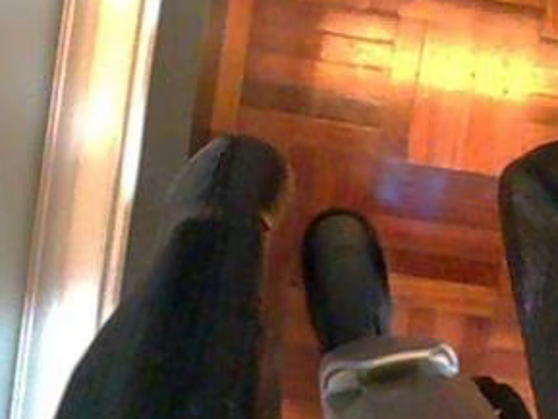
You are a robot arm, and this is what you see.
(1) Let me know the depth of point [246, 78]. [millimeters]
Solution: approximately 661 mm
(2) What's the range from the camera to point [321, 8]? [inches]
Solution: approximately 25.6 in
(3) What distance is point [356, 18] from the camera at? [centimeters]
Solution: approximately 65.0 cm
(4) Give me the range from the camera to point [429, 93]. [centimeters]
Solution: approximately 65.5 cm
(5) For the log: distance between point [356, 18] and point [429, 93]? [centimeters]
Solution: approximately 8.9 cm
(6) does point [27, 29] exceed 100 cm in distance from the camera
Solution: no
